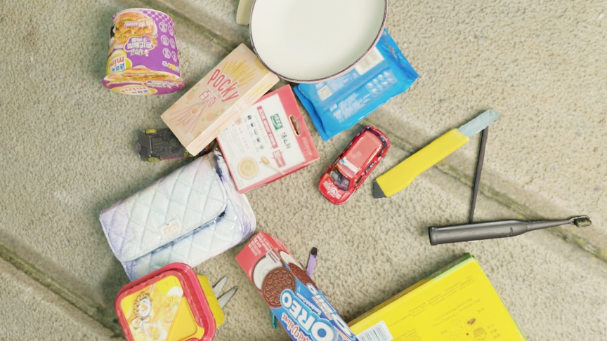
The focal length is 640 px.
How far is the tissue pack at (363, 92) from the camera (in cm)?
87.7
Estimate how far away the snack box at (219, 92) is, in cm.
88.8
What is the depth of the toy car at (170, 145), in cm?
92.9
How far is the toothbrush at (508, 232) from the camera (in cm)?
84.7
